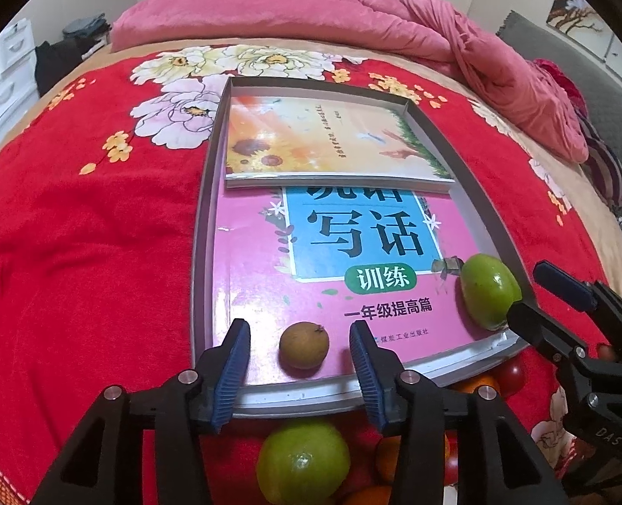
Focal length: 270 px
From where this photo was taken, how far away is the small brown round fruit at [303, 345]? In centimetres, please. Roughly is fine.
~12 cm.
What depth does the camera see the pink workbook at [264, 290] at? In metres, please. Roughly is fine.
~0.15 m.
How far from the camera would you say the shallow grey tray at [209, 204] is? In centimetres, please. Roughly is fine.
~15 cm.
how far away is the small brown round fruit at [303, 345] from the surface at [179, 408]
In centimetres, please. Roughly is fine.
~7 cm.
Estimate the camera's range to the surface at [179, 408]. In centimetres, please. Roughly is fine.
~6 cm.
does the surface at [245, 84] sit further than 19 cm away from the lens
Yes.
